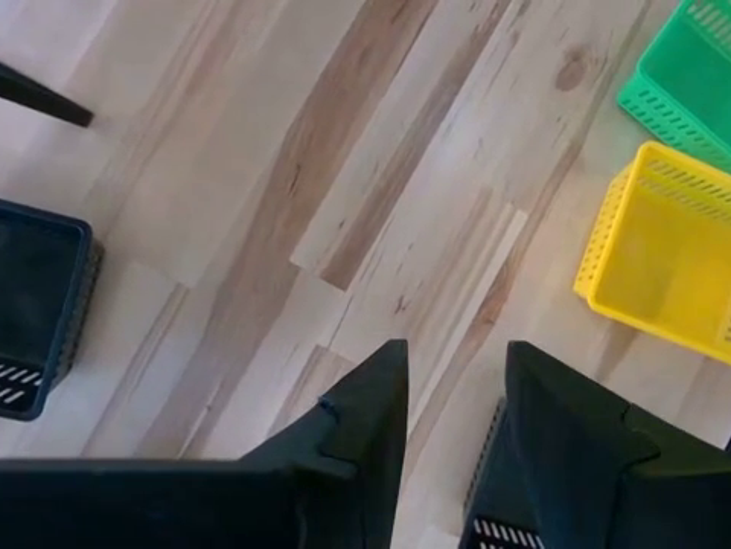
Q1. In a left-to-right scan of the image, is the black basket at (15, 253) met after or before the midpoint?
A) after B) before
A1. B

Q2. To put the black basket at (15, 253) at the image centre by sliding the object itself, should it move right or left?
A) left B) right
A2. B

